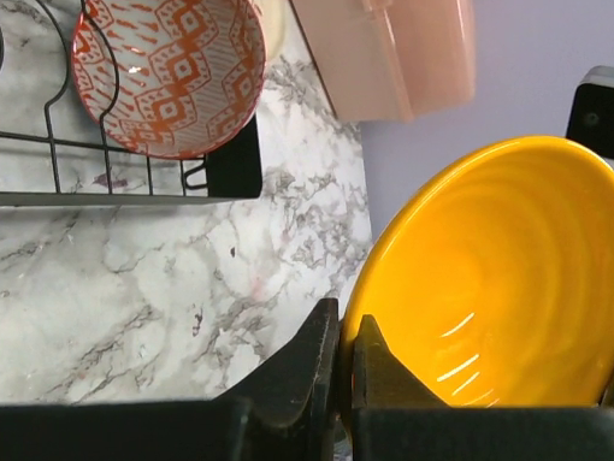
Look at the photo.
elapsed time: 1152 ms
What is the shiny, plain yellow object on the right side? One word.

Bowl

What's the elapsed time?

1152 ms

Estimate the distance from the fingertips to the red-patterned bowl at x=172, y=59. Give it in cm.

26.7 cm

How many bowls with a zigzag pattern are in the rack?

There is one patterned bowl in the rack.

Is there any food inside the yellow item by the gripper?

No, it's empty.

